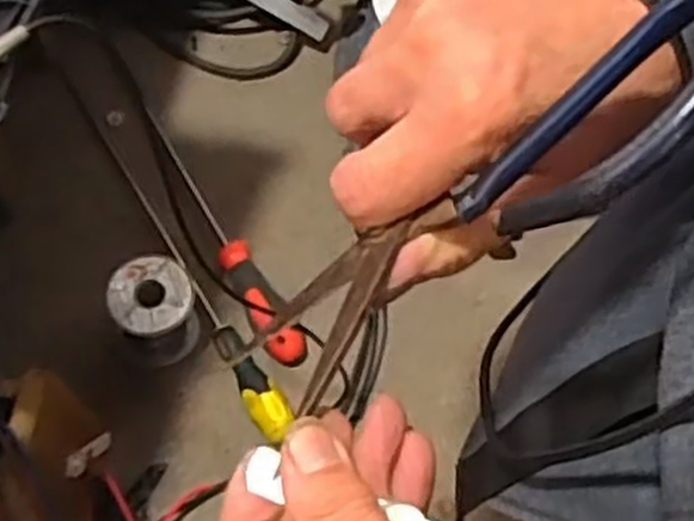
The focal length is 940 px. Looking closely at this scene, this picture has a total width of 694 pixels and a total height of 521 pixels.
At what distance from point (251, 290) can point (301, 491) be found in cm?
43.4

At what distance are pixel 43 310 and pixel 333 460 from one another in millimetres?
489

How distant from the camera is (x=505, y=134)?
0.27 meters

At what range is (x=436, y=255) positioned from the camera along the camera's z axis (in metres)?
0.29

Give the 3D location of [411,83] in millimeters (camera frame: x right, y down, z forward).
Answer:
(19, -54, 284)

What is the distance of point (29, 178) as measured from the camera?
27.97 inches

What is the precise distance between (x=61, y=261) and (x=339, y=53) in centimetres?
29.2

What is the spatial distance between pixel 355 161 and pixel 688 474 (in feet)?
0.44

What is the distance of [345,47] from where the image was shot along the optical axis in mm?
796

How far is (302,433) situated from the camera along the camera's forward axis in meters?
0.28

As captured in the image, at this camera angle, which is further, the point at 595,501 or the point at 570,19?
the point at 595,501

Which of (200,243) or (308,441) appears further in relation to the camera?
(200,243)

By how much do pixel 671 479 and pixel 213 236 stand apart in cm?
52.0

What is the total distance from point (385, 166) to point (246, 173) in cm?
49.7

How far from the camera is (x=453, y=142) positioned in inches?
10.66

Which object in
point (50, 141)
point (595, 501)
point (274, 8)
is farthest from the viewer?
point (274, 8)

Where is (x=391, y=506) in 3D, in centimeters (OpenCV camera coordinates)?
(1.3, 7.3, 28.0)

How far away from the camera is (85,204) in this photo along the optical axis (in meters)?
0.72

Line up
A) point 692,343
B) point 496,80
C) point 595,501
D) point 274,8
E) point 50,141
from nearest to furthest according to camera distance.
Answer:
point 496,80, point 692,343, point 595,501, point 50,141, point 274,8

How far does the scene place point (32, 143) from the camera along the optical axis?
0.72m

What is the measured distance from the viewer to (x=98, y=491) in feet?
2.11

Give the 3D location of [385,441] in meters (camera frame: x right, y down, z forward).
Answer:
(0.011, 0.054, 0.281)

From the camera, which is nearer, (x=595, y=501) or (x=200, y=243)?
(x=595, y=501)
